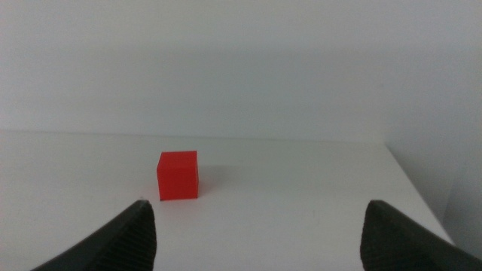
<question>Does the red cube fit in 2 cm of space side to side?
A) Yes
B) No</question>
<answer>B</answer>
<question>camera to the red cube distance pls
A) 72.3 cm
B) 45.4 cm</question>
<answer>B</answer>
